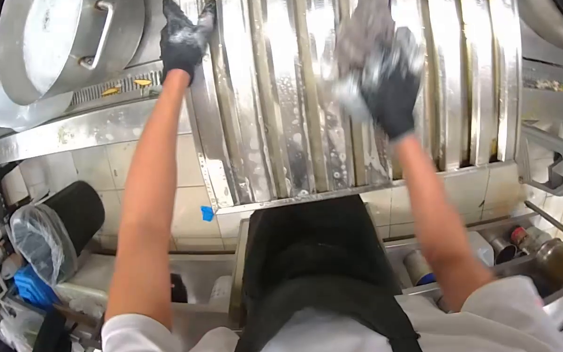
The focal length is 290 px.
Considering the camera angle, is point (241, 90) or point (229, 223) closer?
point (241, 90)

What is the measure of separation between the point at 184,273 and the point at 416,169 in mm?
1736

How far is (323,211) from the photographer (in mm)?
765

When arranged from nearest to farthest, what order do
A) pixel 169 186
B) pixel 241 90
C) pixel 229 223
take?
pixel 169 186, pixel 241 90, pixel 229 223

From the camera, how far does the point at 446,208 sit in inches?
14.39

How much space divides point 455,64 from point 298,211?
0.537m

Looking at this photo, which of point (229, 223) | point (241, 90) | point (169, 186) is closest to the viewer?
point (169, 186)

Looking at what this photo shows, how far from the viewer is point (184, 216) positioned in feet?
5.228

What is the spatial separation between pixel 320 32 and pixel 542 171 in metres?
1.847

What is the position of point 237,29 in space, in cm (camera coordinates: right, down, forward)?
(-8.1, -23.6, 42.7)

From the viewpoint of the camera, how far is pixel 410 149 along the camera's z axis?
390 mm

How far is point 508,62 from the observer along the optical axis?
1.325 ft

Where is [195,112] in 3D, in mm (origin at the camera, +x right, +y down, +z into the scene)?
(-153, -108, 483)

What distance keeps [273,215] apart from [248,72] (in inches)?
17.94

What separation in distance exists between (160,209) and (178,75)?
7.86 inches

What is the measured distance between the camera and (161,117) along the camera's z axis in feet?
1.194

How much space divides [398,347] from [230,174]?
0.404 metres

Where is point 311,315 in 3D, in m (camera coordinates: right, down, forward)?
(0.026, 0.144, 0.274)

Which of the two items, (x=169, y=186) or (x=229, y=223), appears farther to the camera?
(x=229, y=223)

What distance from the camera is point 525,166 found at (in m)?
1.246

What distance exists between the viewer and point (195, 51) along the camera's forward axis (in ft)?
1.339

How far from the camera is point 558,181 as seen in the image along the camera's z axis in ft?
3.391
